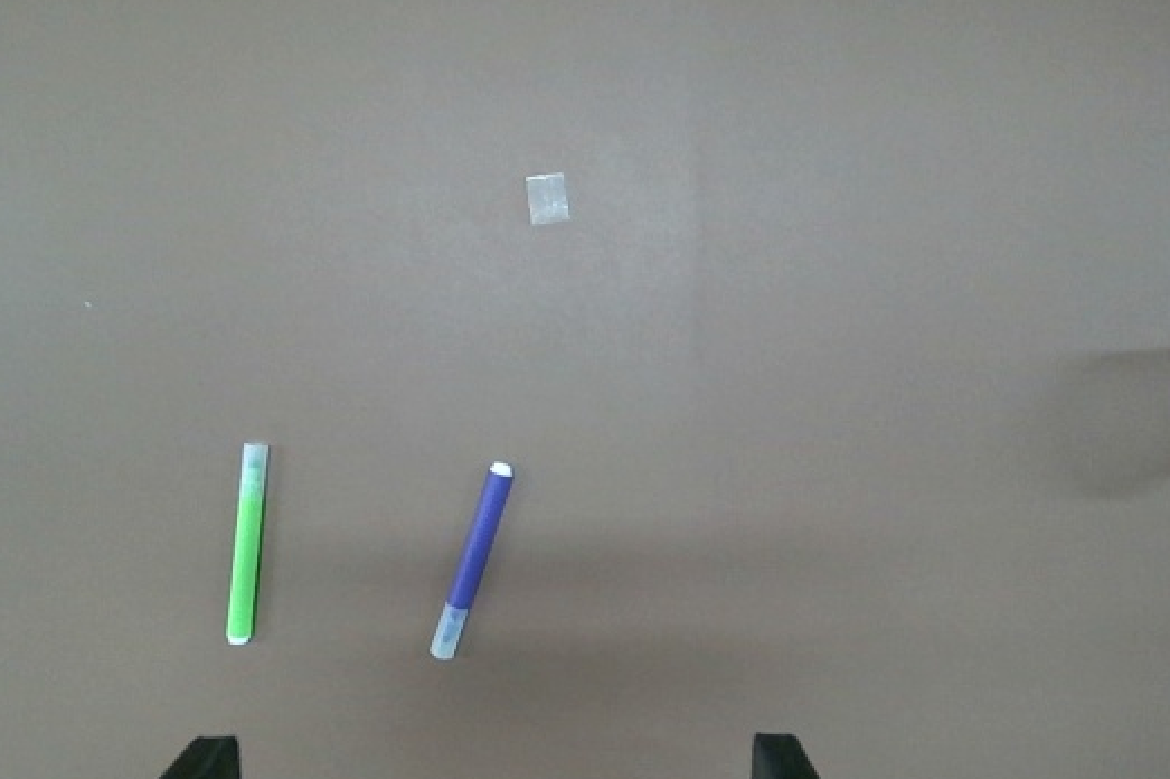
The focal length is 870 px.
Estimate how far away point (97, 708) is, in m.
0.585
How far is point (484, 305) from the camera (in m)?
0.546
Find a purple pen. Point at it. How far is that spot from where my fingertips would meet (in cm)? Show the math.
Where the fingertips would meet: at (498, 756), depth ≈ 16.4 cm
Purple pen: at (497, 480), depth ≈ 55.2 cm
Forward = object depth - fingertip depth = 55.2 - 16.4 = 38.8 cm
Right of the fingertips ≈ -2.5 cm
Down from the fingertips ≈ -2.9 cm
Total distance = √(forward² + right² + down²) = √(38.8² + (-2.5)² + (-2.9)²) = 39.0 cm
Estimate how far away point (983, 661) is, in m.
0.561
